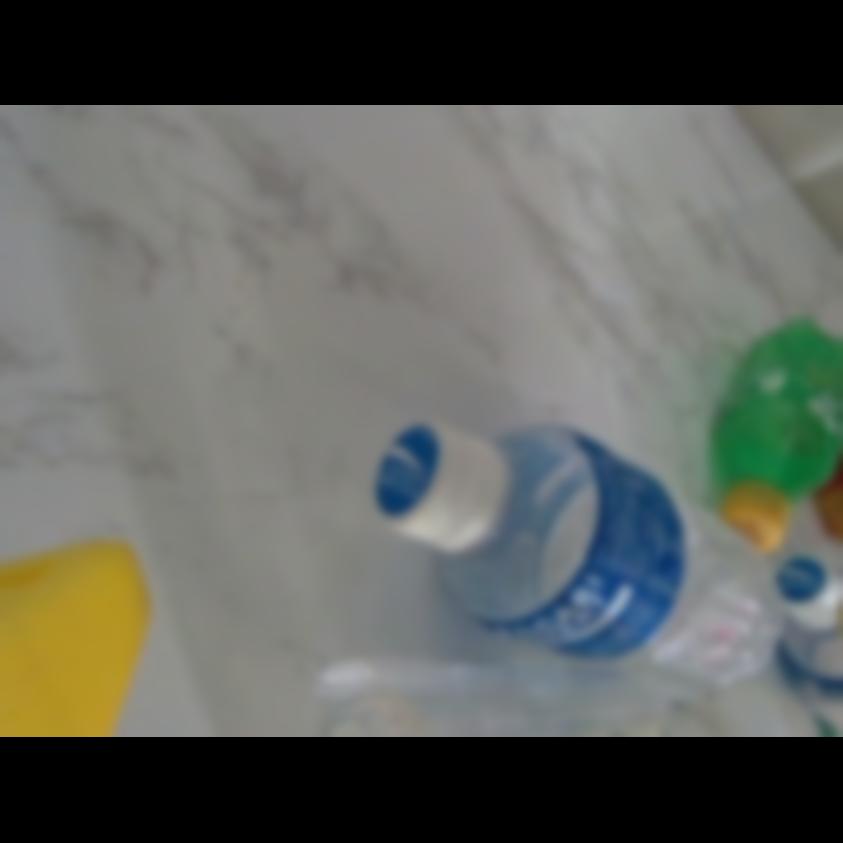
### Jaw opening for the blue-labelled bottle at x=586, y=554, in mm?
59

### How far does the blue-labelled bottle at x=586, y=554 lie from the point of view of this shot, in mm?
182

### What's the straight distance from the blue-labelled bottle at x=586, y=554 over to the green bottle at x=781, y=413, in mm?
210

